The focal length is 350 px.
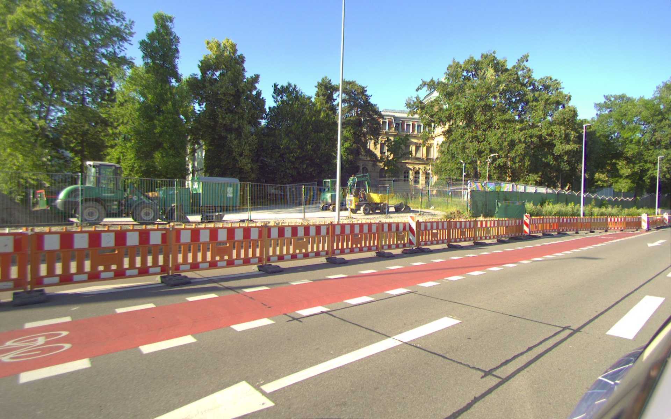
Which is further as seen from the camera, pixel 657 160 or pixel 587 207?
pixel 657 160

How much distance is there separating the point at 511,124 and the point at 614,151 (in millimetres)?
30135

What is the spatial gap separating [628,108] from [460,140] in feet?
103

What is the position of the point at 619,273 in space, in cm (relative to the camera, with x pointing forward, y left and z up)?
(811, -673, -153)

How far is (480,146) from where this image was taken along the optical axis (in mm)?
43753

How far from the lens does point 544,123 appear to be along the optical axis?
45.1m

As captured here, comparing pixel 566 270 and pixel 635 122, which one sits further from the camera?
pixel 635 122

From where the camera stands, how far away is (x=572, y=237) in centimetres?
1797

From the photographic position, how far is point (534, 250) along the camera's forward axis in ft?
41.8

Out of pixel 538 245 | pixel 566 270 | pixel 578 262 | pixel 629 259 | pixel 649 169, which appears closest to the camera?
pixel 566 270

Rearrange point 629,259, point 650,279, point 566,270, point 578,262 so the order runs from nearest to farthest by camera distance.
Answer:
1. point 650,279
2. point 566,270
3. point 578,262
4. point 629,259

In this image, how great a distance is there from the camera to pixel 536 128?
45011 mm

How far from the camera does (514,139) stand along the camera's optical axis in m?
42.8

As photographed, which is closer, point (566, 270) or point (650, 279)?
point (650, 279)

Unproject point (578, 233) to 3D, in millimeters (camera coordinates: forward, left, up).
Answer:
(21293, -15186, -1645)

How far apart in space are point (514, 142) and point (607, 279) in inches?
1628

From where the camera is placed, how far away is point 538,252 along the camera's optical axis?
12.1m

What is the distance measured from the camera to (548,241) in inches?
627

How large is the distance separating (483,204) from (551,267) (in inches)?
740

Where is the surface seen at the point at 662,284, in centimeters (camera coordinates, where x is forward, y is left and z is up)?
(698, -666, -153)

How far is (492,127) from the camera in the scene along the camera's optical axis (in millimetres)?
47899

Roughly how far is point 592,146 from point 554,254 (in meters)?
47.1

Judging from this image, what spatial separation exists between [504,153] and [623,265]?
3734 centimetres
